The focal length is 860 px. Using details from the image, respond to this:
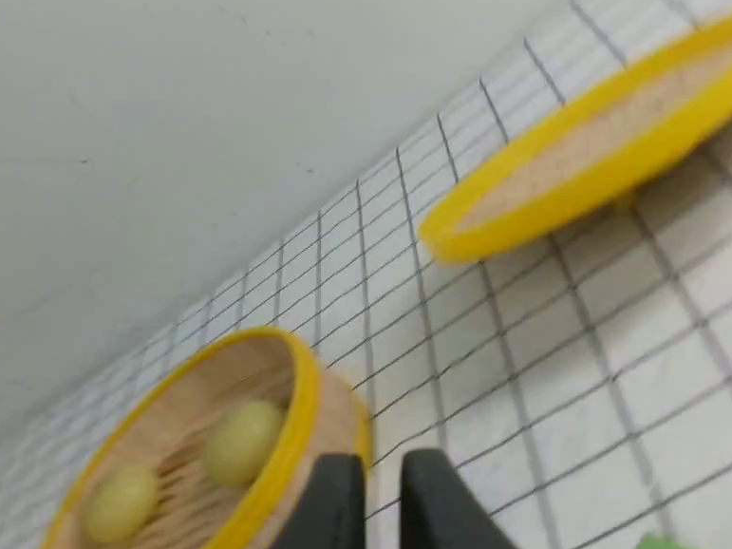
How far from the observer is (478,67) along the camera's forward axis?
77.2cm

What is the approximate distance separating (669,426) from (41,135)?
23.95 inches

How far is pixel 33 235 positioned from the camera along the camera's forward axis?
0.83 meters

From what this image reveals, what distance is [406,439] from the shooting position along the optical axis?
1.635 ft

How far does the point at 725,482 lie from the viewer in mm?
344

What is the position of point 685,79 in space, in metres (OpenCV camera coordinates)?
(0.172, -0.105, 0.474)

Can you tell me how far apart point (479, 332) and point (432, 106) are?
336mm

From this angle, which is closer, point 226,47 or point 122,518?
point 122,518

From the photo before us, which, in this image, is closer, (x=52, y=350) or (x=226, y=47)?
(x=226, y=47)

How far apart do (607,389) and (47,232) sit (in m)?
0.60

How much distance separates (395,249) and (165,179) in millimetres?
271

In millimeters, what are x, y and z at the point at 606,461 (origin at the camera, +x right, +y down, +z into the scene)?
(108, 84, 390)

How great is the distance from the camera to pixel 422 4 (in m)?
0.74

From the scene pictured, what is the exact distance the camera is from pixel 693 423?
37.1 cm

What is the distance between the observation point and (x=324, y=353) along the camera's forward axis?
63.2 cm

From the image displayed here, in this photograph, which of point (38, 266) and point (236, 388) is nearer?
point (236, 388)

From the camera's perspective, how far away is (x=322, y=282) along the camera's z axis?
0.71 m

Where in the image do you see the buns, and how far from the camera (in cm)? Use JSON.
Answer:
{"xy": [122, 501], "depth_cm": 54.5}
